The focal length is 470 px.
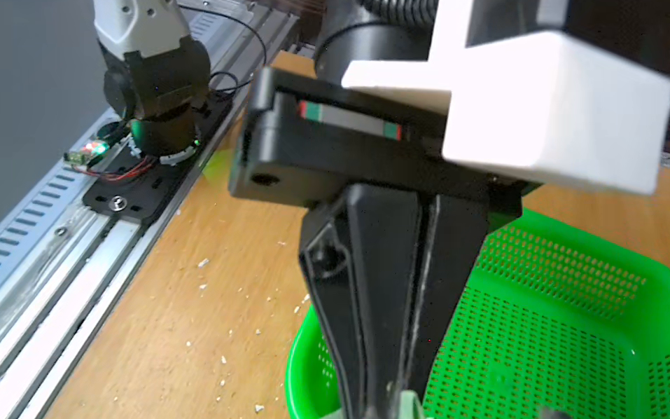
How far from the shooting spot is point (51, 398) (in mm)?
463

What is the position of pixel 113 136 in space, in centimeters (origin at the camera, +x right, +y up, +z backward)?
(-24.1, 8.1, -60.6)

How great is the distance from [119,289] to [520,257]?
0.406 metres

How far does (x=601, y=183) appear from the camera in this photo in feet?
0.235

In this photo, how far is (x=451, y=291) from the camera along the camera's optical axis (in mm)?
142

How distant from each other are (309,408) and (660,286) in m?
0.372

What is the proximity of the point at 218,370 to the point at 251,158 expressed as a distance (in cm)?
38.2

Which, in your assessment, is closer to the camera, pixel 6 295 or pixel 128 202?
pixel 6 295

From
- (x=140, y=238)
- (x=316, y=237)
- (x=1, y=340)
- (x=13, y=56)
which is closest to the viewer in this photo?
(x=316, y=237)

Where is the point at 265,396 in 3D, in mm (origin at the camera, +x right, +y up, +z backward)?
(-55, -155, -463)

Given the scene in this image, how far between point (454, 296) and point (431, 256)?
0.047ft

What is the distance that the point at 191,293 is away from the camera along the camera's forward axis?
0.520m

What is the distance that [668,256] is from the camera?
57.3 cm

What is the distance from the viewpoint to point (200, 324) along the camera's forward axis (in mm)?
501

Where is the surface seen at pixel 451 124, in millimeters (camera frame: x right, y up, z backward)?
(23, 16, -89)

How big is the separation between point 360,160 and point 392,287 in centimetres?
3.5

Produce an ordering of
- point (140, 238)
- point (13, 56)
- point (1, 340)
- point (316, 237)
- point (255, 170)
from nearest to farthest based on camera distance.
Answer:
point (255, 170) < point (316, 237) < point (1, 340) < point (140, 238) < point (13, 56)

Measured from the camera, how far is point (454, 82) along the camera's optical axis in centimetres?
9.0

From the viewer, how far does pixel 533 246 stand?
48.4 cm

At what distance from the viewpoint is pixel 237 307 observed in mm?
513

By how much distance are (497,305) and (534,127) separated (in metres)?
0.489

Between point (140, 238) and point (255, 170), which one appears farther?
point (140, 238)
